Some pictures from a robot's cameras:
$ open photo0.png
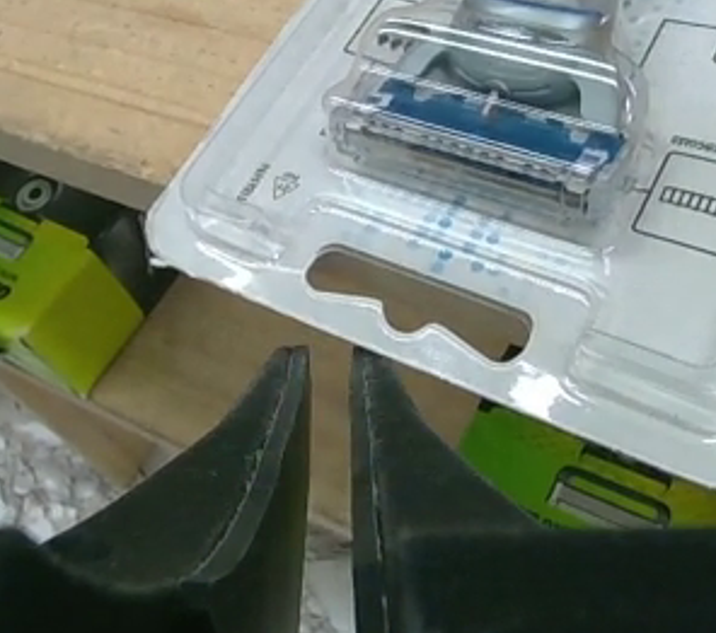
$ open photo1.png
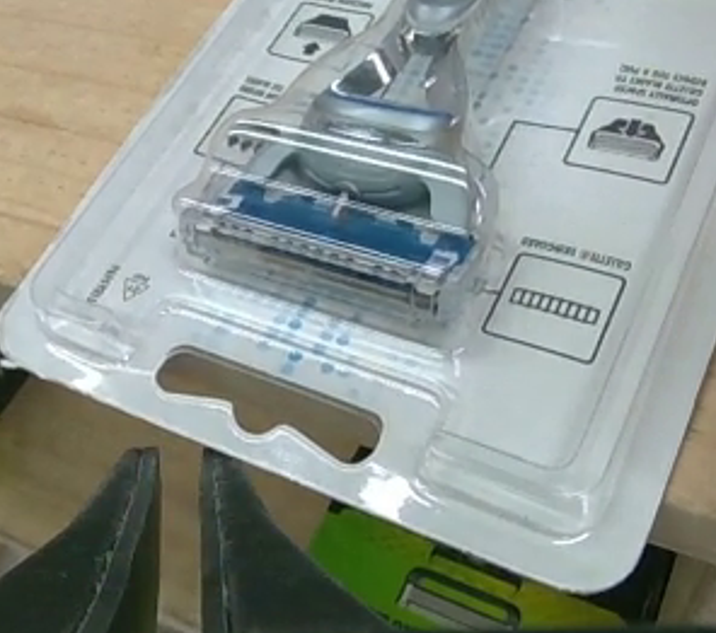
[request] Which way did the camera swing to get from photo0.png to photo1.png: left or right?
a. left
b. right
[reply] b.
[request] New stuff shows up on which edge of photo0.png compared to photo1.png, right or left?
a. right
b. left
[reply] b.
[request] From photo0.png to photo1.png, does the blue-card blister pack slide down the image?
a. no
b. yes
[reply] b.
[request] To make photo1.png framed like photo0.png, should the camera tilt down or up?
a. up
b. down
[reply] b.
